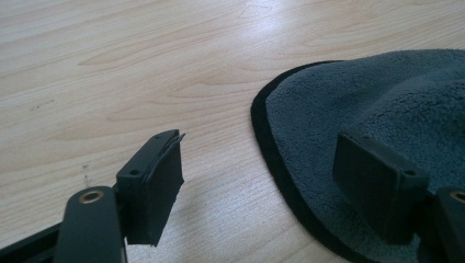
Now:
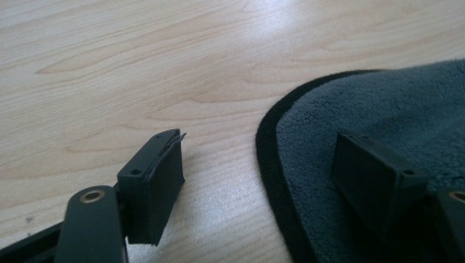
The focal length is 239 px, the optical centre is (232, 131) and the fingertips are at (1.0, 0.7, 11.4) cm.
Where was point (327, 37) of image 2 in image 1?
[306, 37]
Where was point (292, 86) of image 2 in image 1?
[279, 72]
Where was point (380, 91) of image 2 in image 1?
[341, 73]
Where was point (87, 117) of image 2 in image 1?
[122, 96]
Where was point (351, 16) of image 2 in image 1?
[325, 21]
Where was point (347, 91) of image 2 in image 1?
[317, 74]
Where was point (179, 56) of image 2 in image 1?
[191, 51]
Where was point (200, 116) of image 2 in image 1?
[209, 94]
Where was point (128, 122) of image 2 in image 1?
[155, 99]
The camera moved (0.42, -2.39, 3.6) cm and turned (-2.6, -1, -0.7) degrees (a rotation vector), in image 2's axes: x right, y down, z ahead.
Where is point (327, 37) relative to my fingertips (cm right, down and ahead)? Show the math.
Match in image 1: (306, 37)
Lens distortion: small
With the camera's turn undone = (306, 37) rotated by (2.6, 1, 0.7) degrees = (313, 25)
Shift in x = 313 - 327 = -14 px
Pixels from centre = 313 - 232 = 81 px
Depth = (focal length * move right - pixels from centre * move ahead) / shift = (239 * 0.42 - 81 * 3.6) / (-14) = (100.38 - 291.6) / (-14) = -191.22 / (-14) = 13.7 cm
Right of the camera = (x - centre x) * depth / focal length = (327 - 232) * 13.7 / 239 = 5.4 cm
Down from the camera = (y - centre y) * depth / focal length = (37 - 131) * 13.7 / 239 = -5.4 cm
From the fingertips = (right, down, depth) - fingertips = (5.4, -5.4, 13.7) - (1.0, 0.7, 11.4) = (4.4, -6.1, 2.3) cm
If I closed now, would that point be between the fingertips? no
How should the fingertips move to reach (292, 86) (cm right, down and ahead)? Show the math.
Match in image 1: (279, 72)
Lens distortion: small
With the camera's turn undone = (279, 72) rotated by (2.6, 1, 0.7) degrees = (285, 61)
Shift in y = 61 - 86 = -25 px
Pixels from centre = 61 - 131 = -70 px
Depth = (focal length * move down - pixels from centre * move ahead) / shift = (239 * (-2.39) - (-70) * 3.6) / (-25) = (-571.21 - (-252)) / (-25) = -319.21 / (-25) = 12.8 cm
Right of the camera = (x - centre x) * depth / focal length = (292 - 232) * 12.8 / 239 = 3.2 cm
Down from the camera = (y - centre y) * depth / focal length = (86 - 131) * 12.8 / 239 = -2.4 cm
From the fingertips = (right, down, depth) - fingertips = (3.2, -2.4, 12.8) - (1.0, 0.7, 11.4) = (2.2, -3.1, 1.4) cm
If I closed now, would that point be between the fingertips? no
